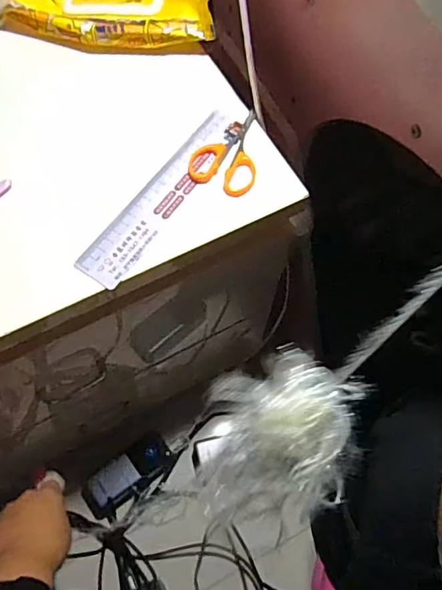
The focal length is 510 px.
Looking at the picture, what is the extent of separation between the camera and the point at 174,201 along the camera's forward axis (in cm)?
43.1

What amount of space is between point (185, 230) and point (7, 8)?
0.285 meters

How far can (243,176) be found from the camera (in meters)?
0.439

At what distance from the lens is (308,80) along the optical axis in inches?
19.84

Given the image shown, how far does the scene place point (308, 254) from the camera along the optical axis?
669mm

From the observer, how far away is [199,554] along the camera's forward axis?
2.419 ft

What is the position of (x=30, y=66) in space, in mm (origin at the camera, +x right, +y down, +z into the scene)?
(-202, -242, 548)

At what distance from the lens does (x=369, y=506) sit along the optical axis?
68.1 centimetres

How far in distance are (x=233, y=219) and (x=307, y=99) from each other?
18.1 centimetres

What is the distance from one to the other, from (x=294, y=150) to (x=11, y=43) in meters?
0.317

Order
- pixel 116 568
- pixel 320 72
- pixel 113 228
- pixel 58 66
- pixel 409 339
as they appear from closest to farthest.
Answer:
pixel 113 228 → pixel 320 72 → pixel 58 66 → pixel 409 339 → pixel 116 568

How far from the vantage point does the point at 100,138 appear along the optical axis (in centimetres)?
59.4

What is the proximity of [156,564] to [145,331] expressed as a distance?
0.351m

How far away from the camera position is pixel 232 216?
42.5 cm

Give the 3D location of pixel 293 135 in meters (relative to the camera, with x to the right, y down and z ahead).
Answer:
(0.079, -0.173, 0.560)

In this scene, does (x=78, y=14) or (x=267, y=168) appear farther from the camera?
(x=78, y=14)

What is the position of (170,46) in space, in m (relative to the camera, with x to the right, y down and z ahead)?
(-0.048, -0.239, 0.498)

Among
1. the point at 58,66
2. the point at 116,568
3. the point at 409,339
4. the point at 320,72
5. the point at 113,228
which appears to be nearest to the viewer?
the point at 113,228

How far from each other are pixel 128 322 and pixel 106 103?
0.398 metres

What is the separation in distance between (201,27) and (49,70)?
0.183 metres

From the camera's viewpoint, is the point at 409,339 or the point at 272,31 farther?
the point at 409,339

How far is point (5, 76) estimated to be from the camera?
0.543 meters

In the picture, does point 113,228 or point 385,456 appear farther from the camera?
point 385,456
